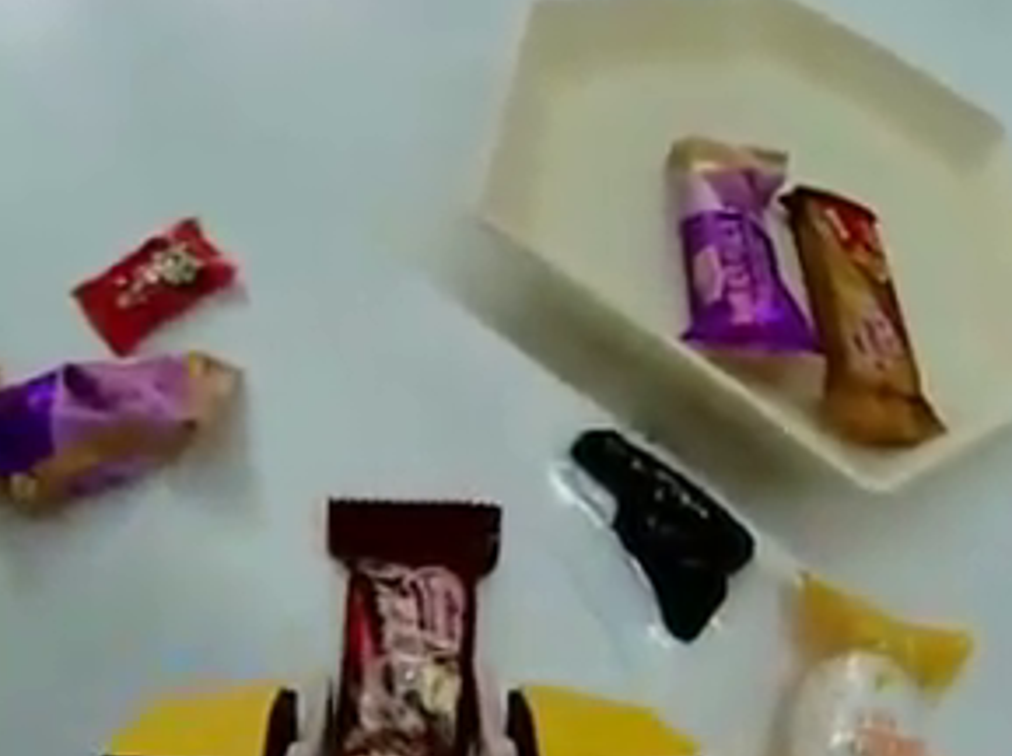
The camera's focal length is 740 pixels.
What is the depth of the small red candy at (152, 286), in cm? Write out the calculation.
Physical size ≈ 4.2 cm
Endpoints: (91, 327), (214, 246)
Size in pixels = √((214 - 91)² + (327 - 246)²) = 147 px
Distance = focal length · physical size / size in pixels = 740 · 4.2 / 147 = 21.1 cm
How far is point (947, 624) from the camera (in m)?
0.140
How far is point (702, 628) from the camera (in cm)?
14.5
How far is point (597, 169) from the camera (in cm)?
22.4
